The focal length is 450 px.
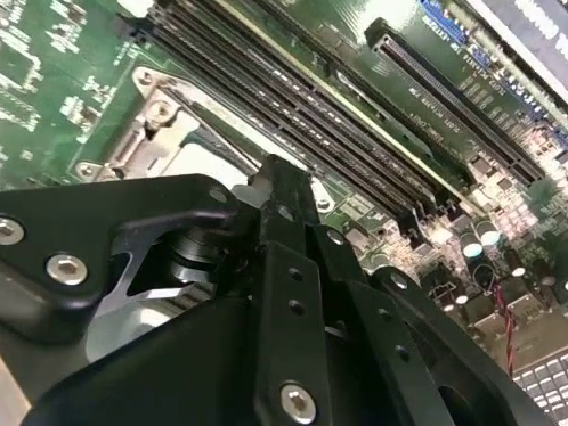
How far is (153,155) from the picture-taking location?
0.621ft

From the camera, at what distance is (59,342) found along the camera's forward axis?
69 mm

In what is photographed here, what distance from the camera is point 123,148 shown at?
18.9 cm

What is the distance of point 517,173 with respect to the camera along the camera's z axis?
187 mm

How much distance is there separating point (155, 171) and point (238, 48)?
0.065 metres

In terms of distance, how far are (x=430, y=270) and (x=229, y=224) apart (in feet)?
0.498

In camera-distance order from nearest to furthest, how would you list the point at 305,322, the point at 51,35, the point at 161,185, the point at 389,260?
the point at 305,322 → the point at 161,185 → the point at 51,35 → the point at 389,260

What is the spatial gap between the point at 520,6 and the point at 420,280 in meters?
0.167

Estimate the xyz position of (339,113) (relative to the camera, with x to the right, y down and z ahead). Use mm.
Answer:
(22, -40, 180)

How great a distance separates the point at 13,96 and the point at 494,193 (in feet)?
0.698

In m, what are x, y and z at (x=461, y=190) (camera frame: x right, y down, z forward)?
(0.072, -0.009, 0.189)

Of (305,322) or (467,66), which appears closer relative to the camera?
(305,322)

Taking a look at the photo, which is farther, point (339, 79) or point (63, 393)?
point (339, 79)

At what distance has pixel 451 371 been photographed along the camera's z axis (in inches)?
3.98

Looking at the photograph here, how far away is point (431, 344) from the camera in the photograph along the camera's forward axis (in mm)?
106

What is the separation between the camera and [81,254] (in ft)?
0.241

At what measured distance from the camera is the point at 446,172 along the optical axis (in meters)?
0.195
